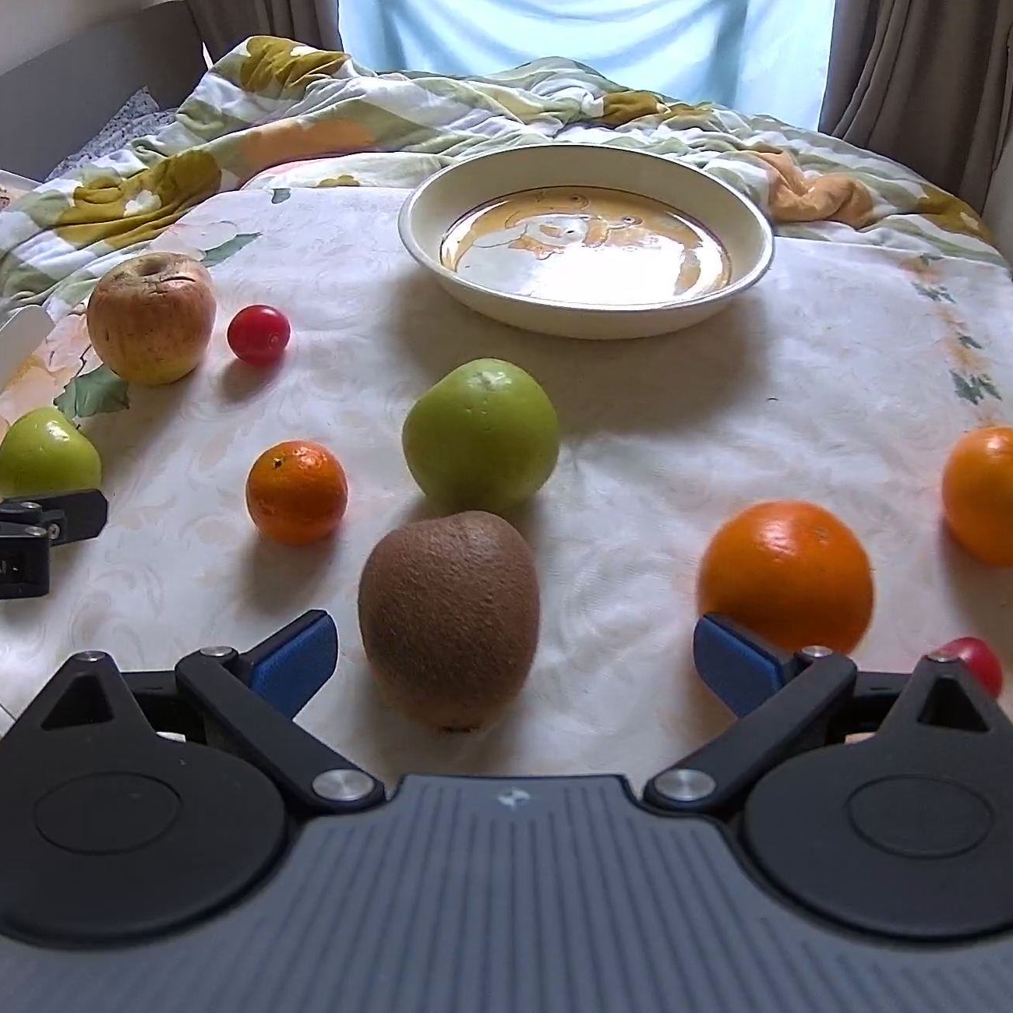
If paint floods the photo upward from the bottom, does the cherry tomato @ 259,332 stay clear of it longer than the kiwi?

yes

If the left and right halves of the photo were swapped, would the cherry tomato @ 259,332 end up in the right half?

yes

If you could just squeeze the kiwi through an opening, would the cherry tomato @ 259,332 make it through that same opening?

yes

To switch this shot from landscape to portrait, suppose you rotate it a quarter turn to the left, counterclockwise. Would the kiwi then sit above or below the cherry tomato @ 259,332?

above

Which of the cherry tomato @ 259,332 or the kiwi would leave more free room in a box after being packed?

the cherry tomato

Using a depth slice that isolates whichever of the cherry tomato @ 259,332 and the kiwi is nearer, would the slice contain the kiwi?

yes

